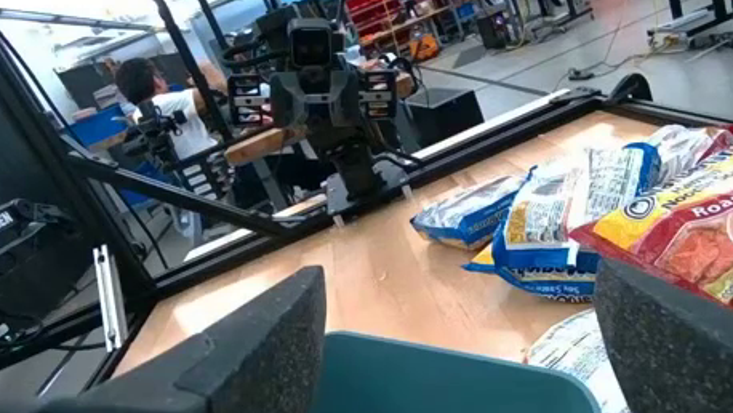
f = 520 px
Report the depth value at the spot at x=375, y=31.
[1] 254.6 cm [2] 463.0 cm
2
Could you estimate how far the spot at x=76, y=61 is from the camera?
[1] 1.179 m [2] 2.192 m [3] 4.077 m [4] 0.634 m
3
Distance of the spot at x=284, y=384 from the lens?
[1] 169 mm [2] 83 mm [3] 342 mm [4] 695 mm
2
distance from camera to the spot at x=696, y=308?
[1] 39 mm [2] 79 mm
2
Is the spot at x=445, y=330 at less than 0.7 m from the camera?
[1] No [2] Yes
2
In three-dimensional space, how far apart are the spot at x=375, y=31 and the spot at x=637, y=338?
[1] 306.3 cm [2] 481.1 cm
2
